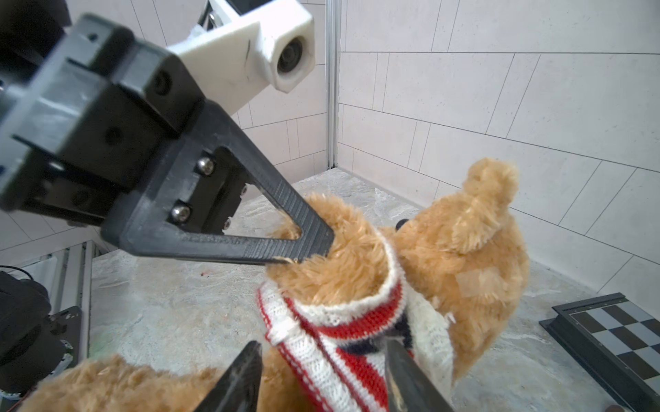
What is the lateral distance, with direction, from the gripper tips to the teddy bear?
0.058 metres to the right.

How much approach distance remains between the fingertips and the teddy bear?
0.033 metres.

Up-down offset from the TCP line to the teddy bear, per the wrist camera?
0.005 metres up.

